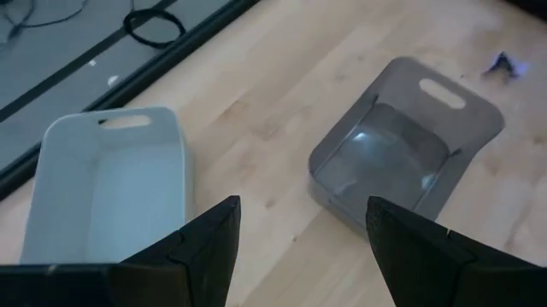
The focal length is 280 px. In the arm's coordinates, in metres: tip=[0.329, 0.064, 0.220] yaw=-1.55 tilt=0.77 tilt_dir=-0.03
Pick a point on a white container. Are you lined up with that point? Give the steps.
White container: at (113, 199)
Where the gripper would land if it went straight down: (275, 253)
Error right in the picture ≈ -0.199 m
Error up in the picture ≈ 0.061 m
Picture right, in the arm's axes = (cos(yaw), sin(yaw)) = (cos(-1.55), sin(-1.55)) = (0.021, -1.000)
Picture up, in the arm's axes = (-sin(yaw), cos(yaw)) = (1.000, 0.021)
Move = error right × picture right + error up × picture up = -0.199 × (0.021, -1.000) + 0.061 × (1.000, 0.021) = (0.057, 0.200) m
Target = tip + move = (0.329, 0.064) + (0.057, 0.200) = (0.386, 0.264) m
Length of the move = √(0.057² + 0.200²) = 0.208 m
Lined up (within 0.02 m)? 0.208 ≥ 0.02, so no
